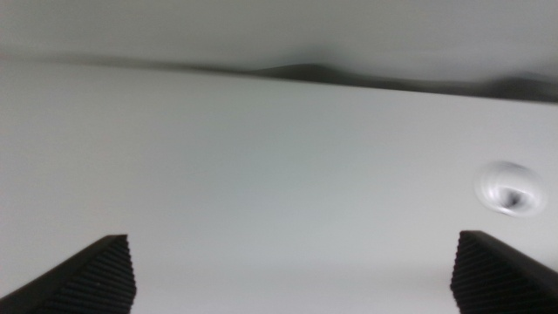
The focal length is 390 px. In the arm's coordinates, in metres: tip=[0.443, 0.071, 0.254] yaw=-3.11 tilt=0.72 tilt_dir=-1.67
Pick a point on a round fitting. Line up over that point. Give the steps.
Round fitting: pixel (511, 188)
Where the gripper would land: (256, 294)
Error right in the image ≈ 0.255 m
Error up in the image ≈ 0.102 m
Image right, in the arm's axes = (cos(yaw), sin(yaw)) = (cos(-3.11), sin(-3.11)) = (-1.000, -0.032)
Image up, in the arm's axes = (-sin(yaw), cos(yaw)) = (0.032, -1.000)
Move = error right × image right + error up × image up = 0.255 × (-1.000, -0.032) + 0.102 × (0.032, -1.000) = (-0.252, -0.110) m
New position = tip + move = (0.443, 0.071) + (-0.252, -0.110) = (0.191, -0.039) m
Length of the move = √((-0.252)² + (-0.110)²) = 0.275 m
Lined up already (within 0.02 m)? 0.275 ≥ 0.02, so no
